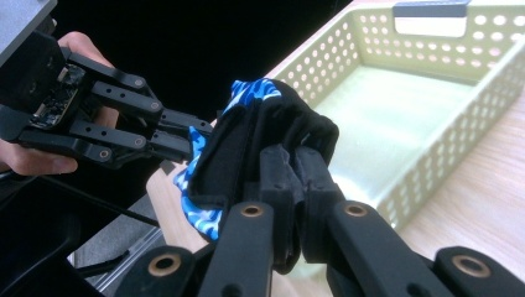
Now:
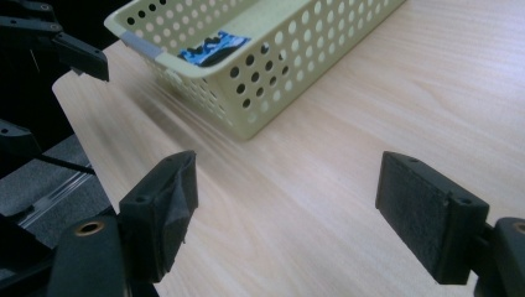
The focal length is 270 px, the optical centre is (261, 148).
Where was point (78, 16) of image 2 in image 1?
[162, 90]
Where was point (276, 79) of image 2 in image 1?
hidden
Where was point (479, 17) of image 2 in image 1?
out of view
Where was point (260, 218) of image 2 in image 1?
out of view
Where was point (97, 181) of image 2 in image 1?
hidden
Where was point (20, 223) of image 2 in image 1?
[119, 266]
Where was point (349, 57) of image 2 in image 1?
[450, 183]
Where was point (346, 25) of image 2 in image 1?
[445, 159]
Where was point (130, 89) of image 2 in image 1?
hidden
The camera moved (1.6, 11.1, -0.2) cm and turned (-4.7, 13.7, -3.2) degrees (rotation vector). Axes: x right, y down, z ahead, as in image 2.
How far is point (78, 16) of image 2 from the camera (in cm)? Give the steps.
In image 1: (162, 90)
Lens distortion: small
Corrected for the turn = (162, 90) rotated by (4.7, -13.7, 3.2) degrees = (81, 49)
Parallax in y = 49 - 16 = 33 px
Pixels from centre = 49 - 148 = -99 px
Depth = (focal length * move down - pixels from centre * move ahead) / parallax = (270 * 11.1 - (-99) * (-0.2)) / 33 = (2997 - 19.8) / 33 = 2977.2 / 33 = 90.2 cm
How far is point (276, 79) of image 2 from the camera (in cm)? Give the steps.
In image 1: hidden, so can't triangulate
Depth by eye ≈ 22.3 cm
